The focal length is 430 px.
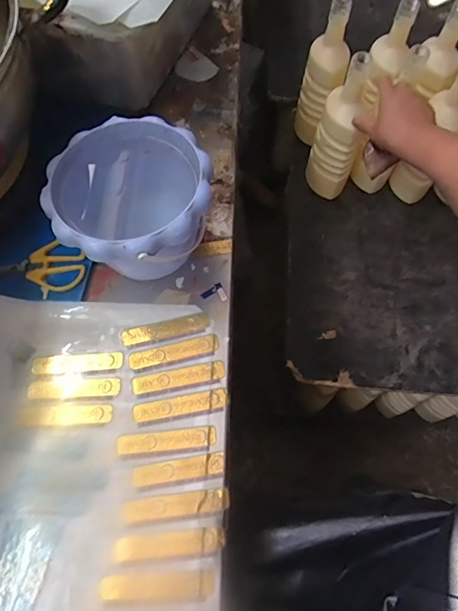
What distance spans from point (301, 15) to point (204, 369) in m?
1.085

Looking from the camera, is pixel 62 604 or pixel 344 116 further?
pixel 344 116

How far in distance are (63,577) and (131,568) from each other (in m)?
0.059

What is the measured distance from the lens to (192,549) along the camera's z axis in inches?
14.56

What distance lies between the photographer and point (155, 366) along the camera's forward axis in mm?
442

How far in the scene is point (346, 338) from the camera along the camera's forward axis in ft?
2.331

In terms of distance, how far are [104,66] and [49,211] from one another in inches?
8.85

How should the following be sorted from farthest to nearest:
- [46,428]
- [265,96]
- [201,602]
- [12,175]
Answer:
[265,96], [12,175], [46,428], [201,602]

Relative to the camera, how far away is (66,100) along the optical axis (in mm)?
607

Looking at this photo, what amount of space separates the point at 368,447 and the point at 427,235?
49.7 cm

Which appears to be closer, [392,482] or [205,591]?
[205,591]

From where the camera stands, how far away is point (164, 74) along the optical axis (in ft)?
1.896

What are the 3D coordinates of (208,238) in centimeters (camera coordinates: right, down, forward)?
(-2.4, -7.8, 49.7)

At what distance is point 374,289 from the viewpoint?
74.5 centimetres

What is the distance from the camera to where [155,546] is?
1.229ft

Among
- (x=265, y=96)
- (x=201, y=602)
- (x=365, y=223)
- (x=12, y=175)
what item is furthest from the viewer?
(x=265, y=96)

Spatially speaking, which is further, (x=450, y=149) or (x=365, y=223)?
(x=365, y=223)

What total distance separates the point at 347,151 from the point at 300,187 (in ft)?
0.451

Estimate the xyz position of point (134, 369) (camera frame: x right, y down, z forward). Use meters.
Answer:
(-0.098, 0.066, 0.441)

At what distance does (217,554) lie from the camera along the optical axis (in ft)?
1.207

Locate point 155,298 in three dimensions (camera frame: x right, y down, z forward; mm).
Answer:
(-82, -8, 477)

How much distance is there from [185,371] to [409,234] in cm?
55.3

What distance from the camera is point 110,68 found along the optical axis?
0.502 meters
